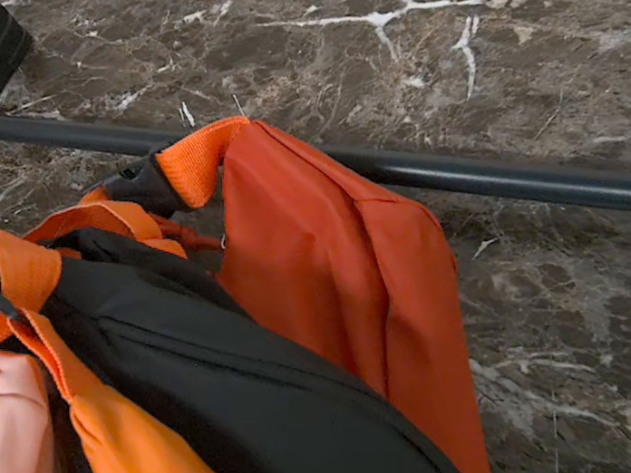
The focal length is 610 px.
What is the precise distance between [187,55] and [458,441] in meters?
0.35

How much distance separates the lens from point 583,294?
336 millimetres

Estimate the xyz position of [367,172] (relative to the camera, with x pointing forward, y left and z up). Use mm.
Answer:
(366, -30, 37)

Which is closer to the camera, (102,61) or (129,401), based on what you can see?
(129,401)

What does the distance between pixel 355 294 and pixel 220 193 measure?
113 mm

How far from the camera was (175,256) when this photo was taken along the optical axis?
0.27m

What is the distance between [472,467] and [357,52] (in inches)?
11.33

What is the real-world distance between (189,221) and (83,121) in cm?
18.0

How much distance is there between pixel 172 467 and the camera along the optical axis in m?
0.20

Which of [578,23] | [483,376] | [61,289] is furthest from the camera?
[578,23]

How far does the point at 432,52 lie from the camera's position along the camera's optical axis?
0.43 metres

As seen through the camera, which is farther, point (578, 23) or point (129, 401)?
point (578, 23)

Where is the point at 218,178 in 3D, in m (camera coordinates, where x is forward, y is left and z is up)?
(0.359, 0.059, 0.033)

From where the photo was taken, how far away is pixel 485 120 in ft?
1.31

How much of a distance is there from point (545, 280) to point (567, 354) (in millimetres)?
40

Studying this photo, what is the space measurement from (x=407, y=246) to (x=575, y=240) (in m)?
0.12

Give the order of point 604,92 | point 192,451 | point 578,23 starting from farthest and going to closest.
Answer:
point 578,23 > point 604,92 > point 192,451

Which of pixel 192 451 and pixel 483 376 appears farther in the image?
pixel 483 376

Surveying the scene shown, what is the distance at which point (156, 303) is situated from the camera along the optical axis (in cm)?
23.4

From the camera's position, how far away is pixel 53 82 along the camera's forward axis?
510 millimetres

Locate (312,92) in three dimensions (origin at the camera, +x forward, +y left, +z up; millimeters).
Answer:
(441, 3, 99)

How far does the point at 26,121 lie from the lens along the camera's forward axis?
0.45m

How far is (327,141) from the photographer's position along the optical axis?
0.42m
